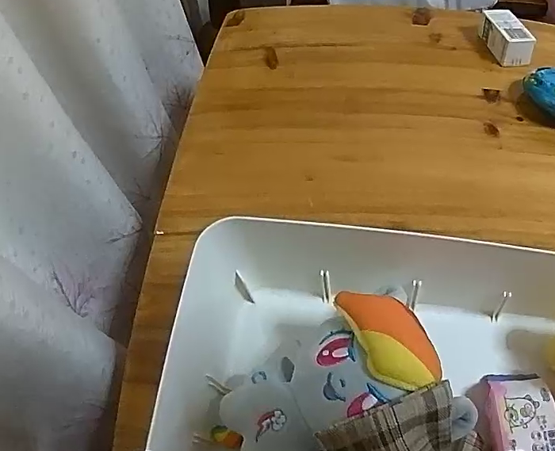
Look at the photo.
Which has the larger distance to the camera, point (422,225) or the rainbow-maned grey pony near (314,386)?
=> Point (422,225), it's more distant.
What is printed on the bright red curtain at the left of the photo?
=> The curtain is not bright red; it is whitish, with a pattern of fine branches.
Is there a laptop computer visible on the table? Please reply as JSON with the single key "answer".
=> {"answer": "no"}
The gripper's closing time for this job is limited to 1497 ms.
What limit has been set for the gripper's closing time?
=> The gripper's closing time is limited to 1497 ms.
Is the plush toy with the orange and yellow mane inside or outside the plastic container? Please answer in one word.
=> Inside
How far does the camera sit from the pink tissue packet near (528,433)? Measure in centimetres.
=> Its depth is about 22.8 centimetres.
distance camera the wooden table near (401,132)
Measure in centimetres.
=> 39.3 centimetres.
